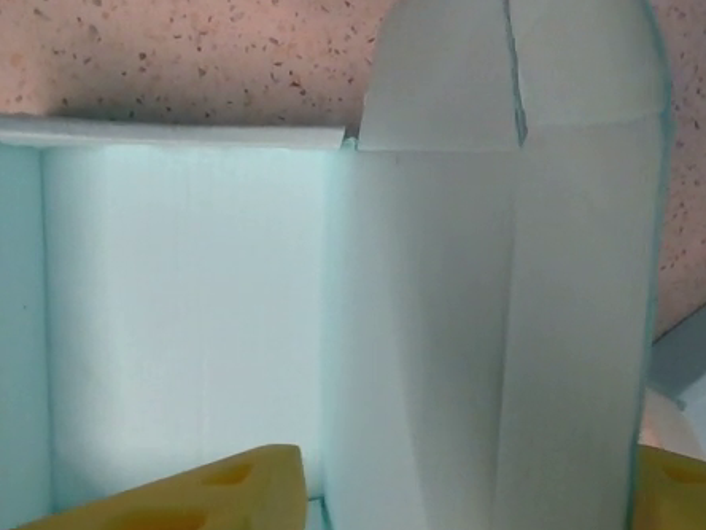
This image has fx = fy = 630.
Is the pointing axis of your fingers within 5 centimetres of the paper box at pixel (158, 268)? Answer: no
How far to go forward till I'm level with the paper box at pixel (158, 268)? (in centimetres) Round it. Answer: 13 centimetres
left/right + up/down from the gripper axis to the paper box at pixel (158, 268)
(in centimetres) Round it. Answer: left: 11 centimetres, down: 4 centimetres
